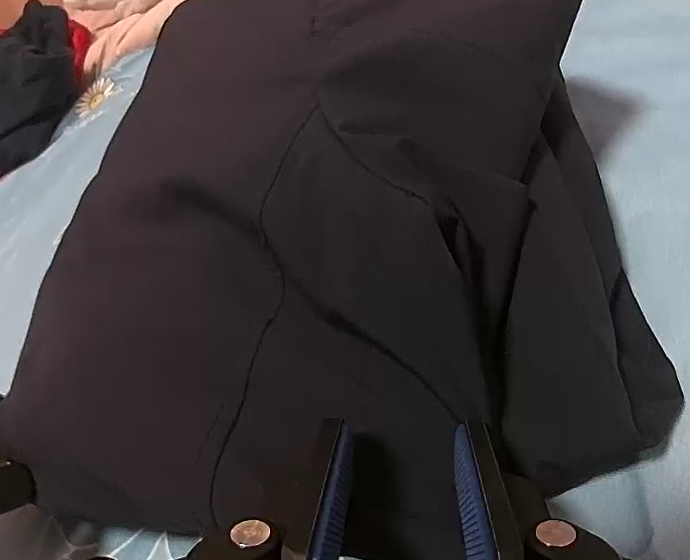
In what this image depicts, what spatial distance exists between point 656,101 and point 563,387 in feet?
0.454

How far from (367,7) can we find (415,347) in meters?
0.143

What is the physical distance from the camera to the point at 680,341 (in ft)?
0.386

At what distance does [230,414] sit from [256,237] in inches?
2.16

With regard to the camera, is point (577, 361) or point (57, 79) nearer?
point (577, 361)

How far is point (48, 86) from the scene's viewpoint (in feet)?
2.090

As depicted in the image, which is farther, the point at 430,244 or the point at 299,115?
the point at 299,115

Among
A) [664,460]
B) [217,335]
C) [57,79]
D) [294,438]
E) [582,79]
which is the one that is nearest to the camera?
[664,460]

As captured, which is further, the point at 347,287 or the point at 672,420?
the point at 347,287

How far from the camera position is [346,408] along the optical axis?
13.0 centimetres

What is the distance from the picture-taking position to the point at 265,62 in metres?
0.211

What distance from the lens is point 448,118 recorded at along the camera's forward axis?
14.5 cm

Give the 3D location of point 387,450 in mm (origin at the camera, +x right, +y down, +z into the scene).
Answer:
(10, 41, 122)

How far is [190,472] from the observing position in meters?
0.141

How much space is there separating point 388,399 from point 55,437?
12.5 cm

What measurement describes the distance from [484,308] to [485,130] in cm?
5.4

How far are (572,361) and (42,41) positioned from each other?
34.45 inches

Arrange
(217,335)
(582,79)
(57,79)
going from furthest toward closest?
(57,79) > (582,79) > (217,335)

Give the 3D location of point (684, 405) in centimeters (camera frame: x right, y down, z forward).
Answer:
(8.4, 3.1, 10.7)

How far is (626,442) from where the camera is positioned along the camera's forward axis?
10.3cm

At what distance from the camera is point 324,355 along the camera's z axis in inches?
5.46

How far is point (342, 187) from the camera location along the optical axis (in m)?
0.144

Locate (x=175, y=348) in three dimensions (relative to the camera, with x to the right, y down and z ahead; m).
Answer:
(-0.054, 0.021, 0.158)
